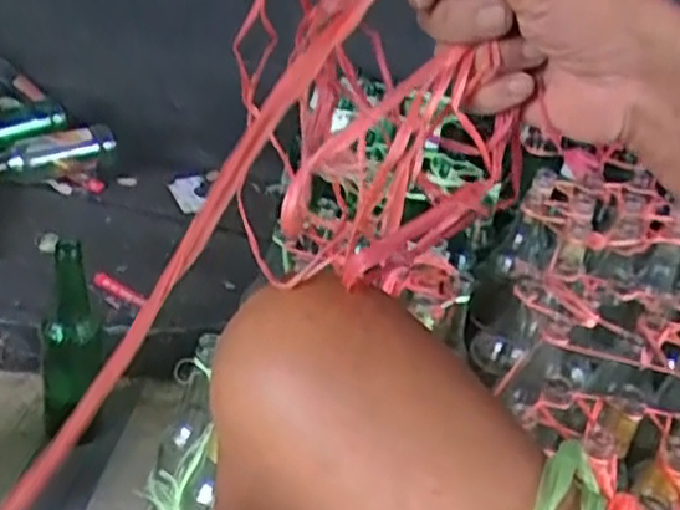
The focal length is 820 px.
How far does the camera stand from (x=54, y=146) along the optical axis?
4.947 feet

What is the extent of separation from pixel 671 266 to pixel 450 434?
885 millimetres

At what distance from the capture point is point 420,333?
42.0cm

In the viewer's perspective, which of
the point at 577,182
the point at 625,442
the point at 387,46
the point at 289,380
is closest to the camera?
the point at 289,380

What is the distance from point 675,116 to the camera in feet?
1.276

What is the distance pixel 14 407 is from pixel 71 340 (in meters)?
0.182

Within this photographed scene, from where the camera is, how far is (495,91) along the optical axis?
421 mm

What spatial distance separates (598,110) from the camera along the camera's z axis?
1.339 ft

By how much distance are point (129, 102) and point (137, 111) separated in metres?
0.023

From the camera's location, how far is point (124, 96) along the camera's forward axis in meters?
1.695

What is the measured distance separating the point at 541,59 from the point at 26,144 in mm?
1263

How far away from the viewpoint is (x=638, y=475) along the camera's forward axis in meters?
0.853

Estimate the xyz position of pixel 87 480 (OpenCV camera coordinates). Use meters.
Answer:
(-0.302, 0.270, 0.973)

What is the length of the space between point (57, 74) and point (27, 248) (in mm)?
507

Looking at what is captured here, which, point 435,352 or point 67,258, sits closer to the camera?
point 435,352

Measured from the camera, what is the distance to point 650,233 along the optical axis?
1120 mm

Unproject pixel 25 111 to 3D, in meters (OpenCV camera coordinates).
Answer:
(-0.662, -0.303, 1.705)

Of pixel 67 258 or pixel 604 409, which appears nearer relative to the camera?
pixel 604 409

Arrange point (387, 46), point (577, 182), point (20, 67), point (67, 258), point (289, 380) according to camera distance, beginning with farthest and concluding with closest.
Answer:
point (20, 67)
point (577, 182)
point (67, 258)
point (387, 46)
point (289, 380)

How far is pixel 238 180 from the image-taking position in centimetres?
31.8

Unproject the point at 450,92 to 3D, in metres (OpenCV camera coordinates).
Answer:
(0.056, -0.082, 0.420)

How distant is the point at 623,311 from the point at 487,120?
2.220 feet

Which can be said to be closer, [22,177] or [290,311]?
[290,311]
